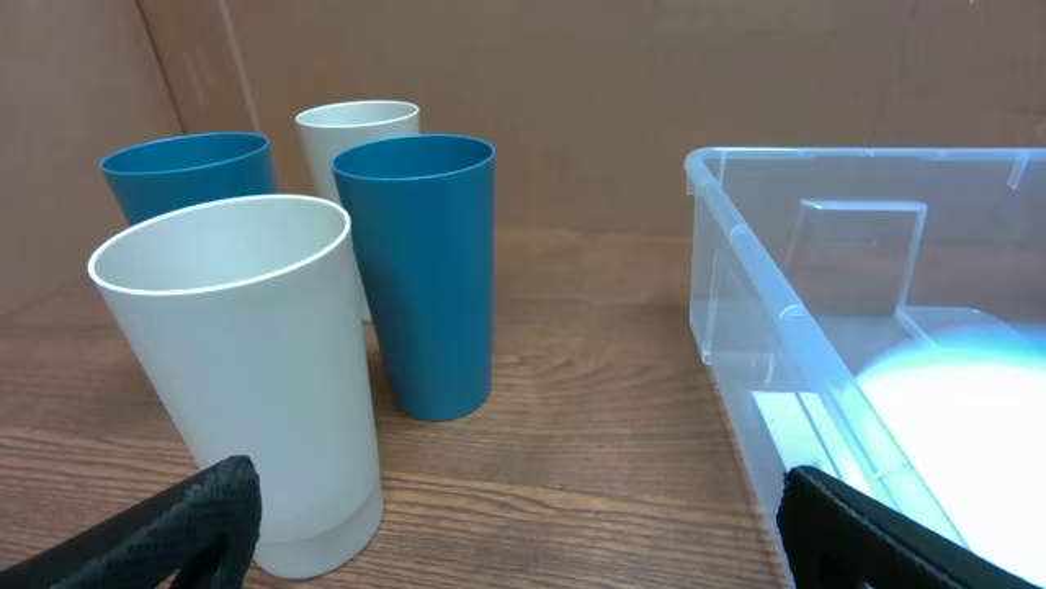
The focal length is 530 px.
### If the robot picked up the blue cup at column 415, row 179 and set it down at the container at column 870, row 275, would the object move farther from the camera or closer to the camera?
farther

### To reach the container at column 870, row 275, which way would the white cup at column 273, row 328 need to slide across the image, right or left?
right

### In the frame, is the blue cup at column 415, row 179 to the right or to the left of the container at column 870, row 275?
left

### Would carrying the white cup at column 273, row 328 to the container at column 870, row 275 move it farther from the camera or closer to the camera?
farther

### The container at column 870, row 275 stays where it is. Does the blue cup at column 415, row 179 need to move up or down in the image to get there?
down

### In the picture, does the path from the blue cup at column 415, row 179 to the white cup at column 273, row 328 go down or up?
down

